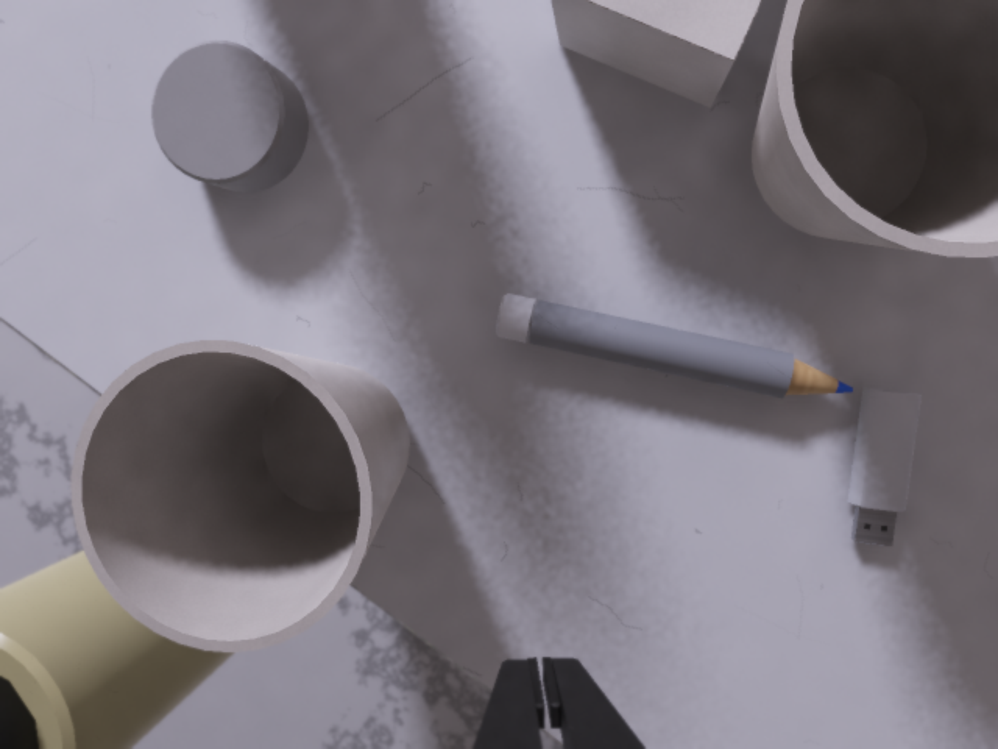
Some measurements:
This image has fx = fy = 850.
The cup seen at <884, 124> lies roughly 8.4 in from the fingertips.
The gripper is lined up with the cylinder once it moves 3.5 in left and 4.5 in up.
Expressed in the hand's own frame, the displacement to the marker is 1.9 in right, 1.6 in up and 5.3 in forward.
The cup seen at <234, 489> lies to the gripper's left.
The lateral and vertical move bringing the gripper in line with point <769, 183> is 2.9 in right and 3.6 in up.
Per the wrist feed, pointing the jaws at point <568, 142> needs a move up.
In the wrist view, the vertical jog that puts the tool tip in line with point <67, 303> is 2.1 in up.
